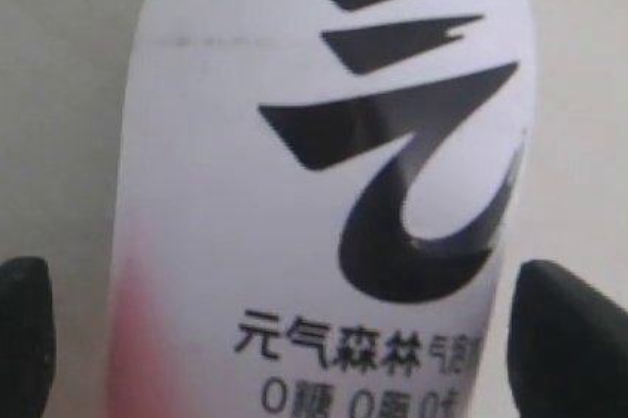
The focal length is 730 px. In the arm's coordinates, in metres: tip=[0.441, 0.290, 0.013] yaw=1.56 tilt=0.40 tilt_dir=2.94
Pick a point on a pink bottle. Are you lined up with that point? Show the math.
Pink bottle: at (331, 106)
Spot straight below the gripper: (290, 314)
Offset right in the picture ~ 0.001 m
Offset up in the picture ~ 0.033 m
Picture right, in the arm's axes = (cos(yaw), sin(yaw)) = (cos(1.56), sin(1.56)) = (0.011, 1.000)
Picture up, in the arm's axes = (-sin(yaw), cos(yaw)) = (-1.000, 0.011)
Move = offset right * picture right + offset up * picture up = 0.001 * (0.011, 1.000) + 0.033 * (-1.000, 0.011) = (-0.033, 0.001) m
Target = tip + move = (0.441, 0.290) + (-0.033, 0.001) = (0.408, 0.291) m
Length of the move = sqrt((-0.033)**2 + 0.001**2) = 0.033 m
Lined up (within 0.02 m)? 0.033 >= 0.02, so no
